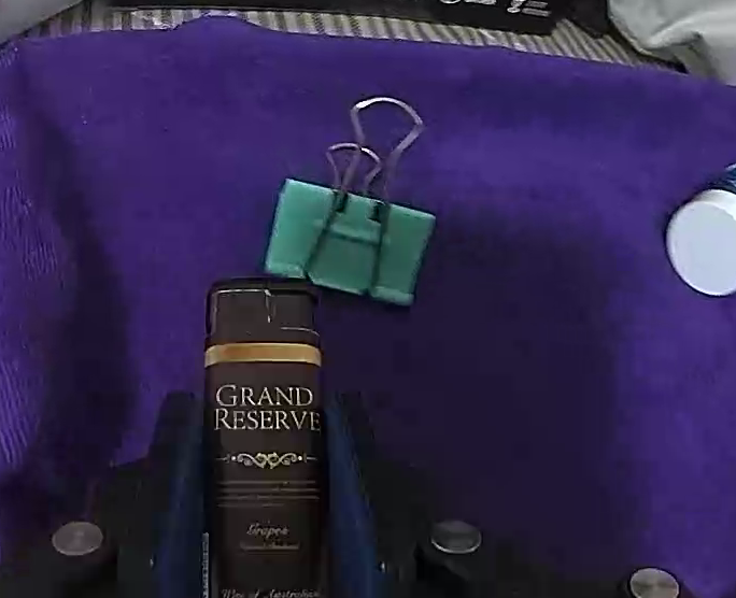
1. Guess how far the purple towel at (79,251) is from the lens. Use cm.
15.2
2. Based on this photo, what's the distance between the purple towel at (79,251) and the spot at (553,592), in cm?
13.1
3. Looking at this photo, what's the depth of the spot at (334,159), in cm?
20.3
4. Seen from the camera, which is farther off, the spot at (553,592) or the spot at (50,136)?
spot at (50,136)
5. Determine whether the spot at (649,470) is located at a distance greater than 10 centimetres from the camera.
Yep
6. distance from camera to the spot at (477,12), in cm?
27.8
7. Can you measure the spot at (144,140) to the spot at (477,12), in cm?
17.6
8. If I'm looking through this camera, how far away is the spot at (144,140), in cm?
17.4
